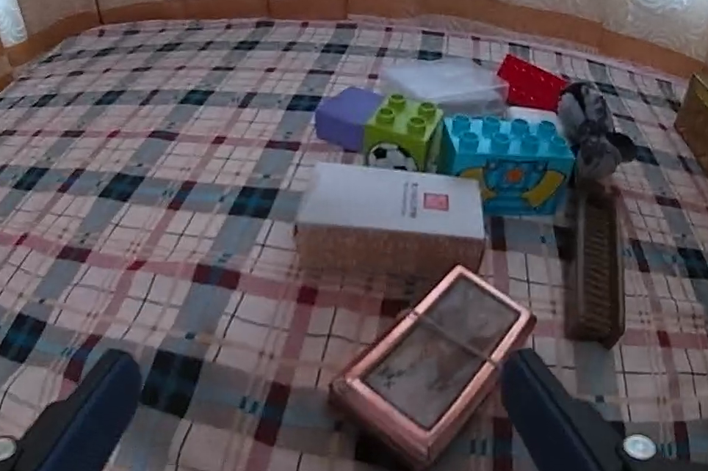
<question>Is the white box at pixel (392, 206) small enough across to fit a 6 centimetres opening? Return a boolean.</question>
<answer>true</answer>
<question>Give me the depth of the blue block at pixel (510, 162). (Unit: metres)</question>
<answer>0.194 metres</answer>
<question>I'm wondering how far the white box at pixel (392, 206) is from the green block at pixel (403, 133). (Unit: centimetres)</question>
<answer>4.1 centimetres</answer>
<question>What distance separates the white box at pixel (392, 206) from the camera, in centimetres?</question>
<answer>18.5 centimetres</answer>
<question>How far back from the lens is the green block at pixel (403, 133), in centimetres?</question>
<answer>20.3 centimetres</answer>
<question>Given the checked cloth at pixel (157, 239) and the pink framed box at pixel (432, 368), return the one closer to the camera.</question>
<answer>the pink framed box</answer>
